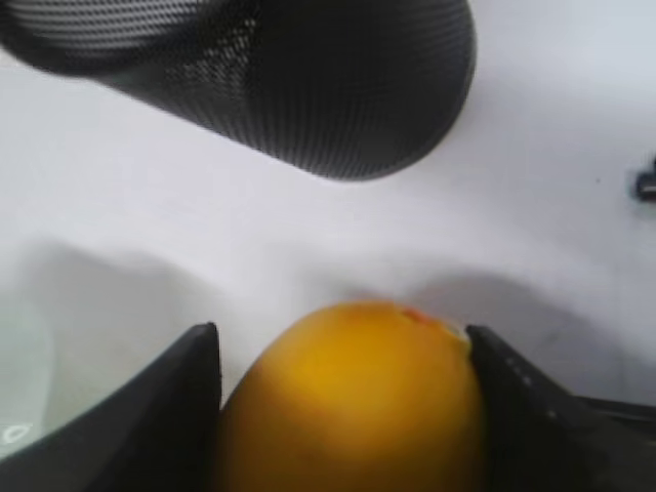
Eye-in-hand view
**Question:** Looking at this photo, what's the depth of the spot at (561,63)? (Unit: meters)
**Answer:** Approximately 0.140 m.

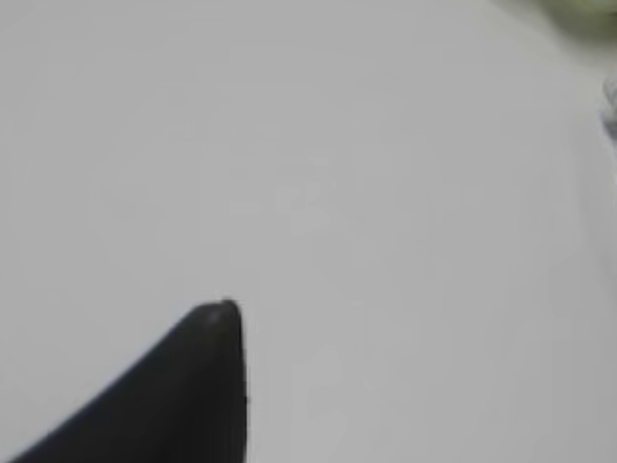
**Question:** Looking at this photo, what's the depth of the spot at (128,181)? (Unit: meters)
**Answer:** Approximately 0.453 m.

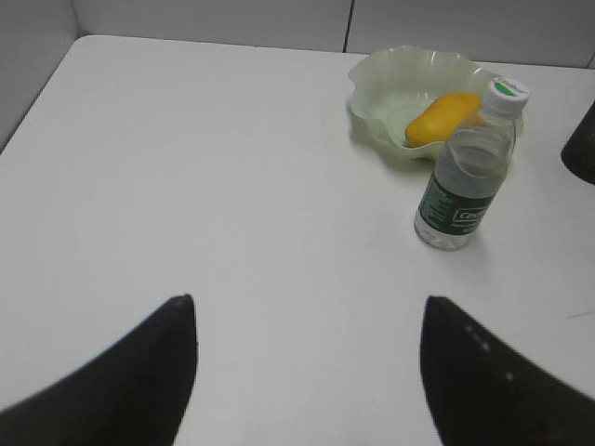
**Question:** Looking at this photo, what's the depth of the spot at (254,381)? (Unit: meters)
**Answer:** Approximately 0.348 m.

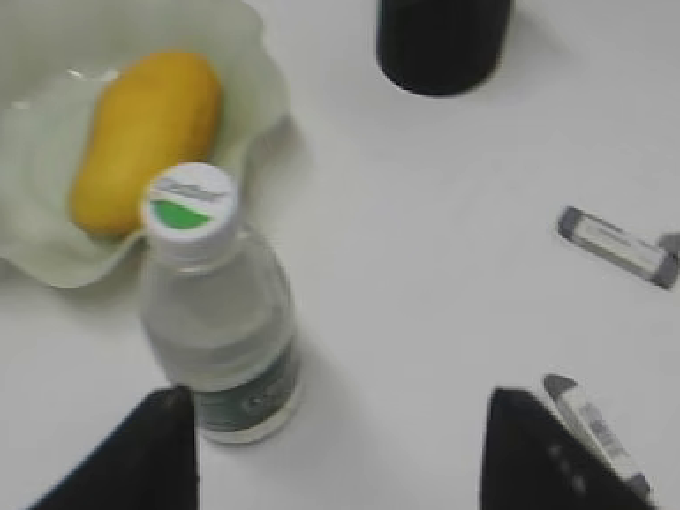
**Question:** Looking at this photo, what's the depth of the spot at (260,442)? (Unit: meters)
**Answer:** Approximately 0.409 m.

